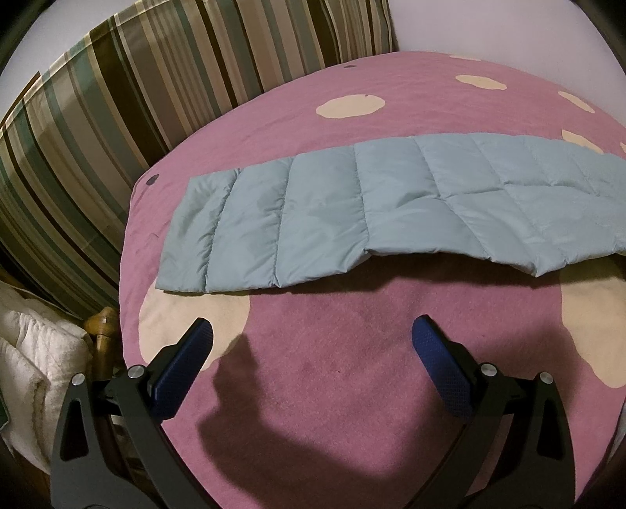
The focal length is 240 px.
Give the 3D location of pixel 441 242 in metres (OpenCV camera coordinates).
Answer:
(0.054, -0.004, 0.091)

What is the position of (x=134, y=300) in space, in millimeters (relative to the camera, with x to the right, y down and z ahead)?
(-149, 41, 158)

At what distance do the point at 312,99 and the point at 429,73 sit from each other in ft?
0.871

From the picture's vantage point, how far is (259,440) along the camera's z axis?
8.0cm

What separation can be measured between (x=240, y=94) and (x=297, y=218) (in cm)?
55.5

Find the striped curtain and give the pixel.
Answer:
(98,118)

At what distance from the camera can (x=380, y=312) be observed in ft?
0.348

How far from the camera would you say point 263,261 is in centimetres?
13.3

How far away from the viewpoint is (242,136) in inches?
12.76

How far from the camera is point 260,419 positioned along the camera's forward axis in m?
0.086

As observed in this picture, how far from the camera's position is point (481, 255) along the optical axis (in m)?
0.081

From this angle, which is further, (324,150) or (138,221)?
(138,221)

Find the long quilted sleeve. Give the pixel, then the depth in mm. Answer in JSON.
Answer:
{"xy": [313, 219], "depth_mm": 142}

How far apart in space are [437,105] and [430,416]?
0.334 m

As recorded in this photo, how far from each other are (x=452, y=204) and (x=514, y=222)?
4.0cm

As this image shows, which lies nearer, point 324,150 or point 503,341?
point 503,341

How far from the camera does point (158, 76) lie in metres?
0.344

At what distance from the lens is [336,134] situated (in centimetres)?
24.1

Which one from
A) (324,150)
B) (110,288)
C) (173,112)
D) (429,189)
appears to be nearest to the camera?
(429,189)
